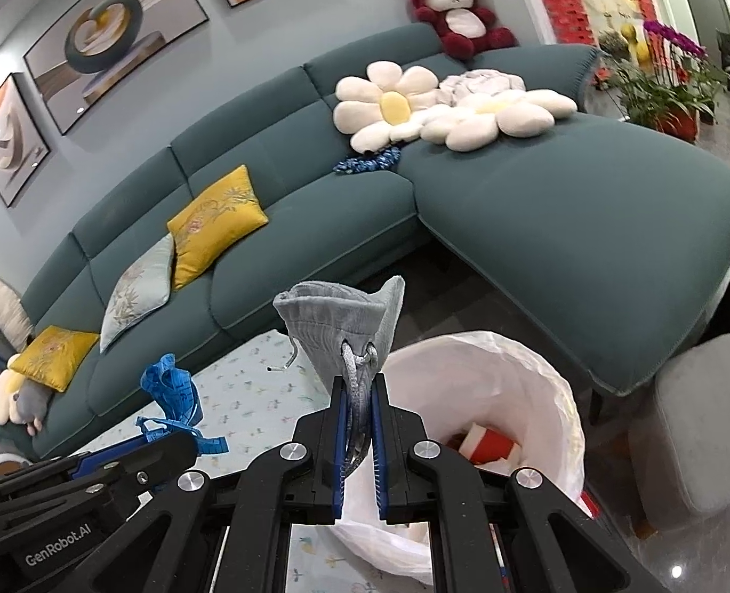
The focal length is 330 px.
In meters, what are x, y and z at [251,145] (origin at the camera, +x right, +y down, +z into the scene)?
(-0.484, -0.654, 1.269)

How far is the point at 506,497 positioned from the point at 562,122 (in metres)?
1.023

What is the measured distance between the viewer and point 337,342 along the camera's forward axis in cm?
12.2

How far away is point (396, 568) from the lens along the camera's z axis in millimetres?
193

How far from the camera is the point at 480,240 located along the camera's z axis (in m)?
0.638

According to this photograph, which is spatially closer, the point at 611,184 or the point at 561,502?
the point at 561,502

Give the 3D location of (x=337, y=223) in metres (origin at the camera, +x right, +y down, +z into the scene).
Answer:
(-0.077, -0.206, 0.915)

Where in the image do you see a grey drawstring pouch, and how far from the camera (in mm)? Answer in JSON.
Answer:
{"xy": [344, 320], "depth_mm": 118}

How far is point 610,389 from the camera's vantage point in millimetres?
368

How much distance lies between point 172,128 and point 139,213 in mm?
432

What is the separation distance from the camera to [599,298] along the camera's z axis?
395mm

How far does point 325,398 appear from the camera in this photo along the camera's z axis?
436 millimetres

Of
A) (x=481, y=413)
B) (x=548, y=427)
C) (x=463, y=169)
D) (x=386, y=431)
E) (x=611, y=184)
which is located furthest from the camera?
(x=463, y=169)

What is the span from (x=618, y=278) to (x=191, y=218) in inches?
50.69

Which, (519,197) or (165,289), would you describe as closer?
(519,197)

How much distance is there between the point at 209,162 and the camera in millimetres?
1277

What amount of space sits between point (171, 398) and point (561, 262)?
0.530 metres

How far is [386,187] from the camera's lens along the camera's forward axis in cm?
93.5
